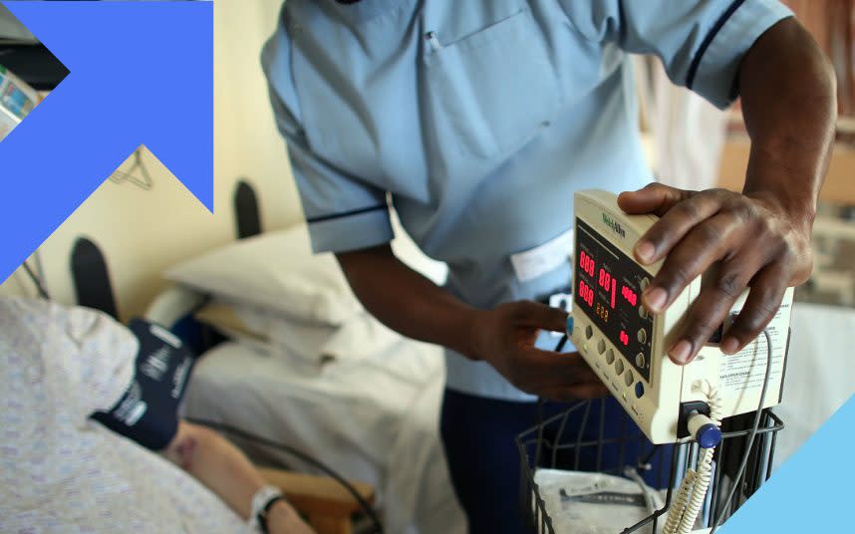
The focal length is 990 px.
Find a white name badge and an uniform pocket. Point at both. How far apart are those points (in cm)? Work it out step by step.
White name badge: at (543, 257), depth ≈ 119.4 cm
Uniform pocket: at (492, 86), depth ≈ 113.6 cm
Difference in the image plane ≈ 20.7 cm
Depth difference = 119.4 − 113.6 = 5.8 cm
Distance = √(difference in the image plane² + depth difference²) = √(20.7² + 5.8²) = 21.5 cm
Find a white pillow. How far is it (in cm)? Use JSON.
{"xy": [274, 276], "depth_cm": 185.1}
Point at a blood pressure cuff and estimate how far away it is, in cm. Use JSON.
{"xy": [151, 389], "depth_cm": 129.7}
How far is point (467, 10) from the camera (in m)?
1.114
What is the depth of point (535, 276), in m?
1.212
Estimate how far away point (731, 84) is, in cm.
103.4
